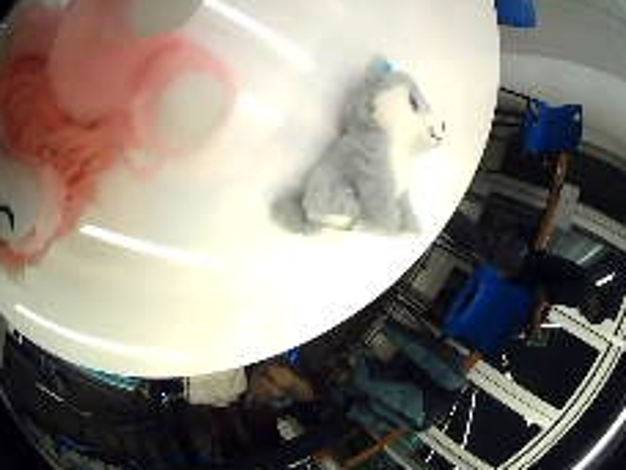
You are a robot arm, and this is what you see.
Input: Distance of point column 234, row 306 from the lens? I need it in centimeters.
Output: 18.6cm
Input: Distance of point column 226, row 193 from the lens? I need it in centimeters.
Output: 14.0cm
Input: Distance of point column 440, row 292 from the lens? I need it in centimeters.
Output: 208.5cm
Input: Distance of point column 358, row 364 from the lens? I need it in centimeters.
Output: 108.0cm
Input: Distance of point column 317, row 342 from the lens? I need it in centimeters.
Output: 171.3cm
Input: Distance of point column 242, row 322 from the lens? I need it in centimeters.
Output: 20.0cm
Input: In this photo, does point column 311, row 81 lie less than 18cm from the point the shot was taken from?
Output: Yes
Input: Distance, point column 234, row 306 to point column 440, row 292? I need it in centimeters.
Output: 251.8cm
